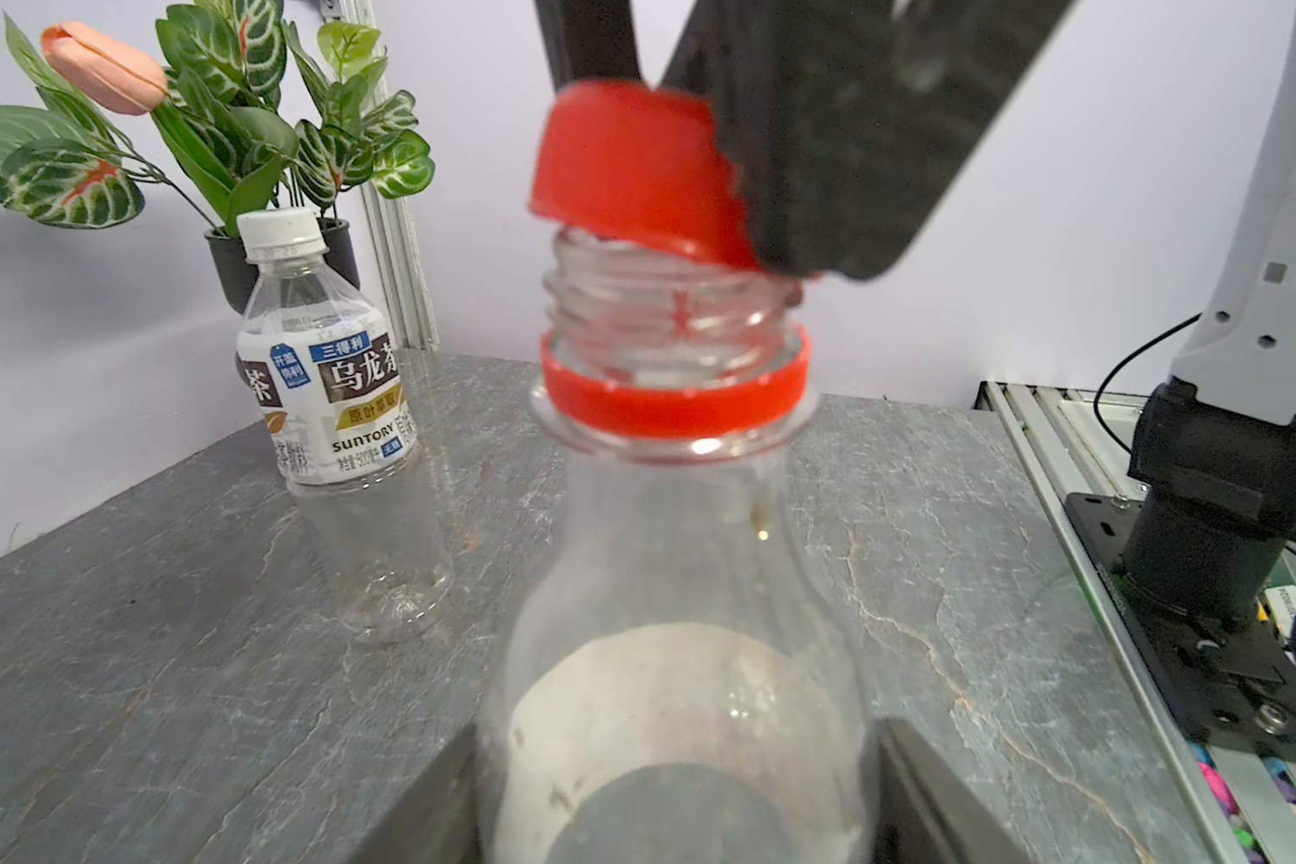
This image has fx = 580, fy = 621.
the tall bottle at column 316, row 337 longest visible dimension (cm) ... 21
the tall bottle at column 316, row 337 distance from lens (cm) ... 25
distance the tall bottle at column 316, row 337 to the white cap at column 282, row 234 (cm) ... 4
